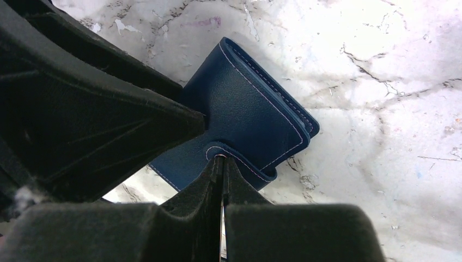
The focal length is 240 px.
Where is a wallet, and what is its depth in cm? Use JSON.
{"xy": [262, 128], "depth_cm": 13.3}
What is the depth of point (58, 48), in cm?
7.7
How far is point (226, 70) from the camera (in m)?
0.129
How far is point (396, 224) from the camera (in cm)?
15.0
